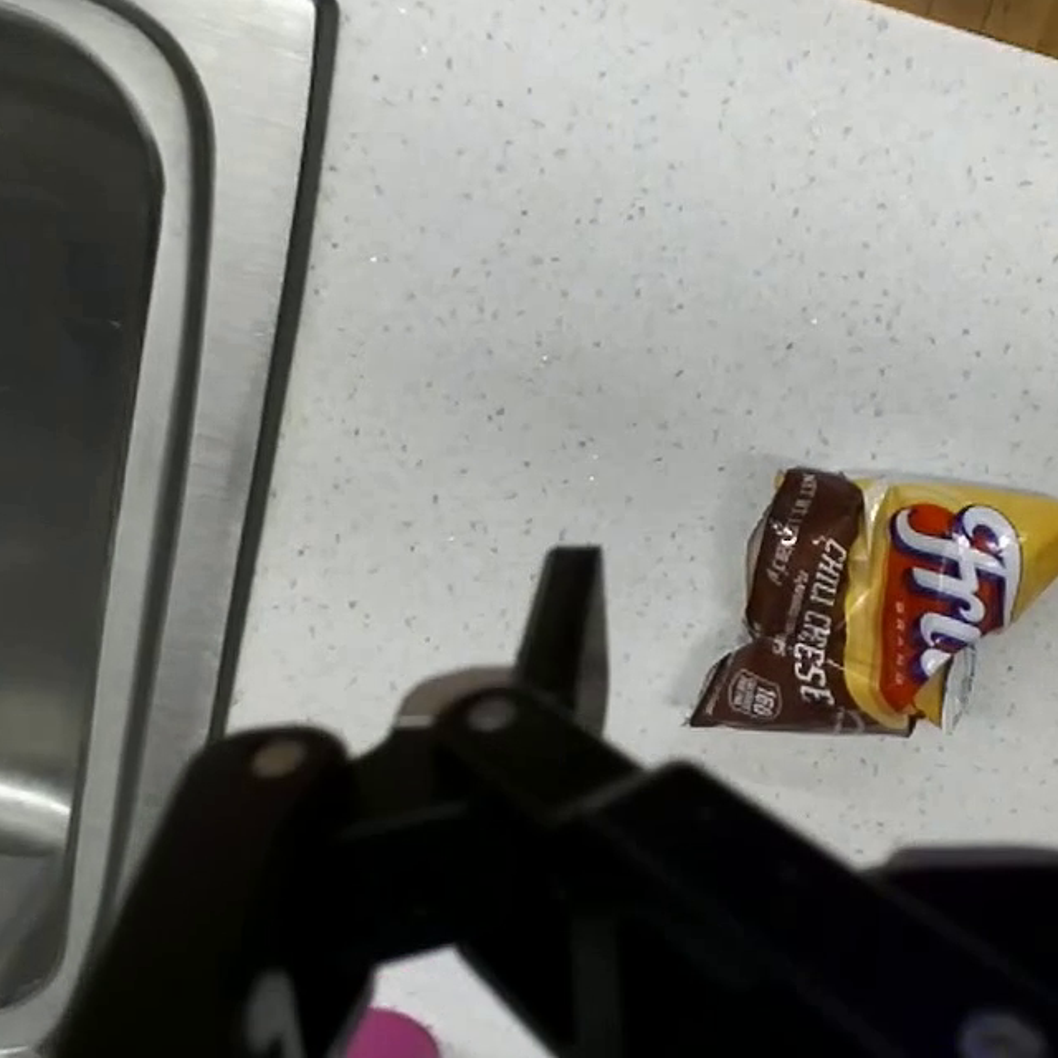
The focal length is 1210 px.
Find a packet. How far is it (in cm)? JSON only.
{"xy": [900, 564], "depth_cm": 43.2}
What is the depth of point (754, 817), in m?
0.093
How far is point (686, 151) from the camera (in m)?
0.412
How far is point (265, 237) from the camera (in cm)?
40.7
